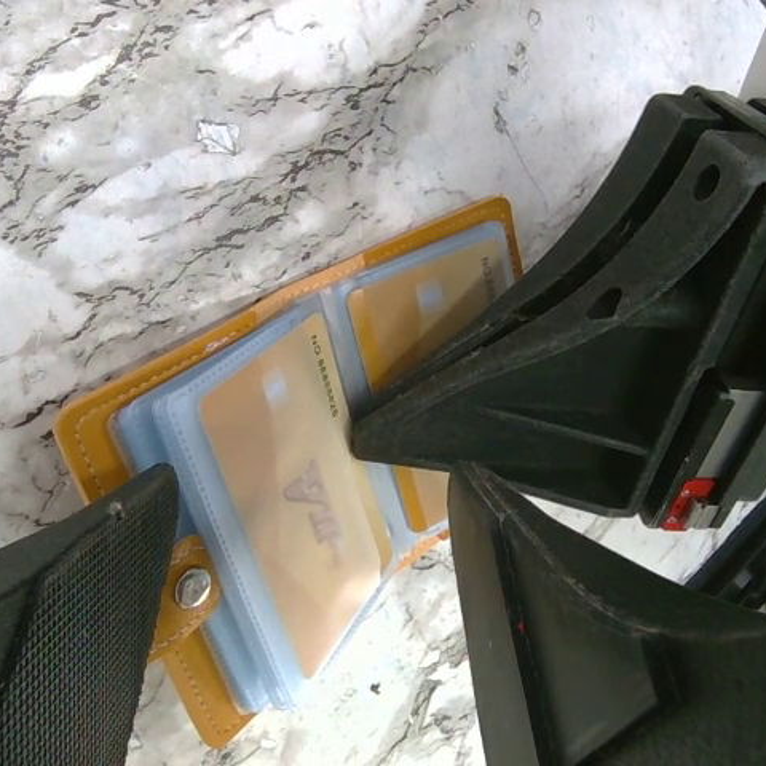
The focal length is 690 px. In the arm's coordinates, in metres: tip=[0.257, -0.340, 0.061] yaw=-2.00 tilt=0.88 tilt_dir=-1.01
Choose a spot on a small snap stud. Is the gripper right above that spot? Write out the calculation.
Small snap stud: pixel (193, 589)
Going straight down, the gripper lands at: (255, 450)
Offset right in the image ≈ -0.020 m
Offset up in the image ≈ -0.029 m
Image right, in the arm's axes = (cos(yaw), sin(yaw)) = (cos(-2.00), sin(-2.00)) = (-0.416, -0.909)
Image up, in the arm's axes = (-sin(yaw), cos(yaw)) = (0.909, -0.416)
Move = offset right * image right + offset up * image up = -0.020 * (-0.416, -0.909) + (-0.029) * (0.909, -0.416) = (-0.018, 0.030) m
New position = tip + move = (0.257, -0.340) + (-0.018, 0.030) = (0.239, -0.310) m
Length of the move = sqrt((-0.018)^2 + 0.030^2) = 0.035 m
Lined up (within 0.02 m)? 0.035 >= 0.02, so no
